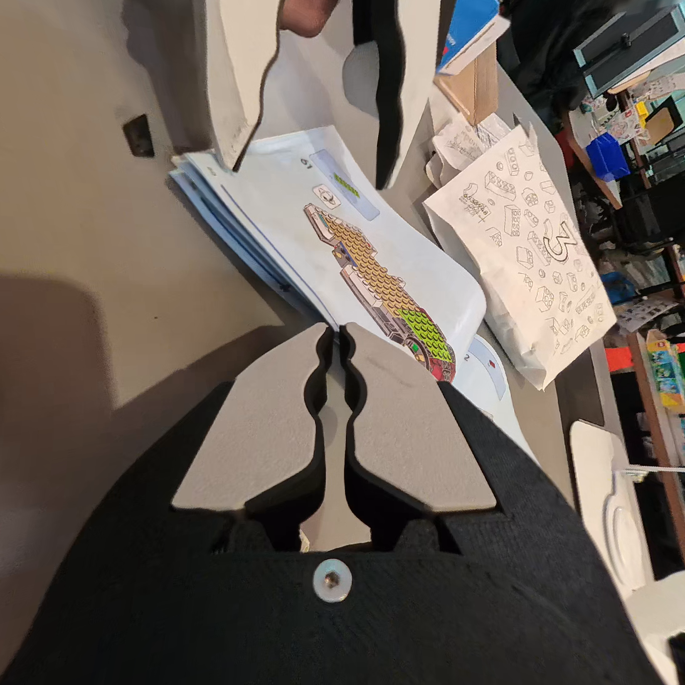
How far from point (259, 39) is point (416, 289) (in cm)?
12.9

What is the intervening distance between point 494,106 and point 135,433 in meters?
0.477

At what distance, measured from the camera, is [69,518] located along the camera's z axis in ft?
0.338

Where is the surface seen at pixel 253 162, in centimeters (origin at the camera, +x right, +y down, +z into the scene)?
(-4.7, -9.5, 17.8)

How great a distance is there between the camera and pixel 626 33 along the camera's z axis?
53.68 inches

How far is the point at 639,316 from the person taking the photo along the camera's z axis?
338.6 cm

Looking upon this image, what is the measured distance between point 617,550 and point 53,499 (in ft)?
1.473

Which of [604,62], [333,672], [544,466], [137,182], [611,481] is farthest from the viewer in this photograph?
[604,62]

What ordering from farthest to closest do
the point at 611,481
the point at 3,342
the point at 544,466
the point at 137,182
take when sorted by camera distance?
the point at 611,481
the point at 544,466
the point at 137,182
the point at 3,342

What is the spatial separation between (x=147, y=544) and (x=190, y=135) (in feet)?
0.581

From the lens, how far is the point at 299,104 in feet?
0.721

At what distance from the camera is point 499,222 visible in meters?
0.268

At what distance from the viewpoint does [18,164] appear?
11.9 centimetres

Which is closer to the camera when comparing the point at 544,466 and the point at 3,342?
the point at 3,342

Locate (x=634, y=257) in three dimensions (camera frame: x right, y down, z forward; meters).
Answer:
(2.844, -0.827, 3.304)

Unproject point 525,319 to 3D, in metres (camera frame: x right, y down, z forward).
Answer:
(0.146, -0.019, 0.270)

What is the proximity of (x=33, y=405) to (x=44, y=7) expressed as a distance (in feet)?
0.528

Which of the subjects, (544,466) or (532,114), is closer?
(544,466)

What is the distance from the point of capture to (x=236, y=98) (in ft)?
0.396

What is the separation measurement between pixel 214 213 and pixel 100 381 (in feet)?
0.283

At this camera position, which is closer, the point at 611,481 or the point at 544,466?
the point at 544,466

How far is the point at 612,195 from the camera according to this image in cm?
204.1

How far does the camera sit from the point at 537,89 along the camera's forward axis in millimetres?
1754
